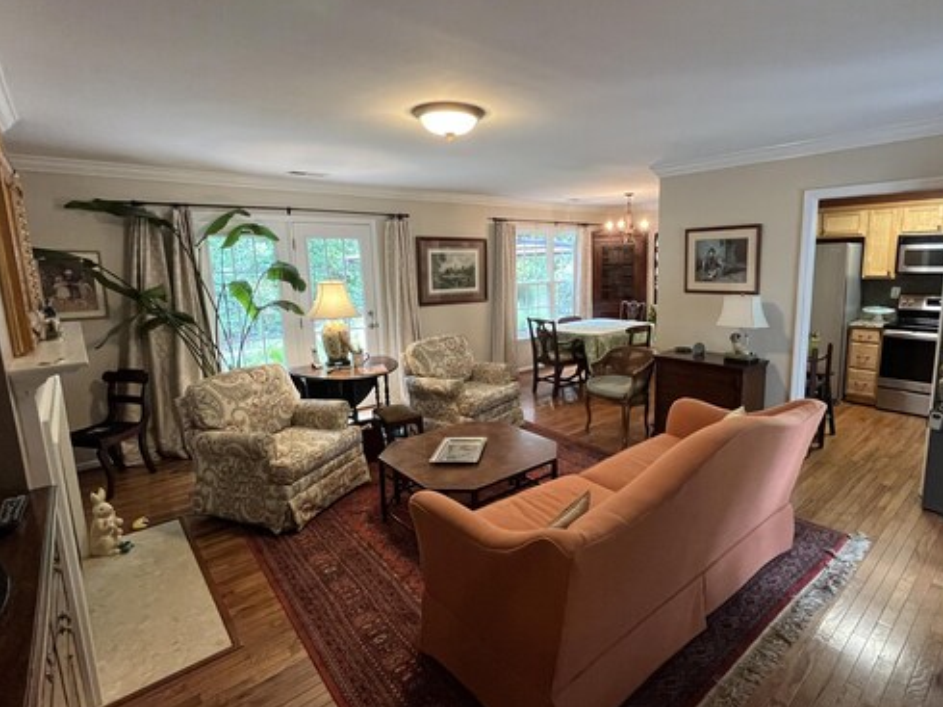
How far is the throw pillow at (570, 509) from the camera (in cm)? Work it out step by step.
Endpoints: (551, 527), (590, 491)
Real span ~ 19.0 cm
Span in the image = sqrt((590 - 551)**2 + (527 - 491)**2) = 53 px
Focal length ~ 510 px
Distance from the camera = focal length * real span / span in the image = 510 * 19.0 / 53 = 182.8 cm
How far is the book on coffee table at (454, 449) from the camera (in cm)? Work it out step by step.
Endpoints: (433, 451), (484, 450)
Real span ~ 29.9 cm
Span in the image = sqrt((484 - 433)**2 + (451 - 450)**2) = 51 px
Distance from the camera = focal length * real span / span in the image = 510 * 29.9 / 51 = 299.0 cm
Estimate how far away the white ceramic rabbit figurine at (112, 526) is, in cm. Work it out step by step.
Endpoints: (102, 488), (107, 556)
Real span ~ 38.3 cm
Span in the image = sqrt((107 - 102)**2 + (556 - 488)**2) = 68 px
Distance from the camera = focal length * real span / span in the image = 510 * 38.3 / 68 = 287.2 cm
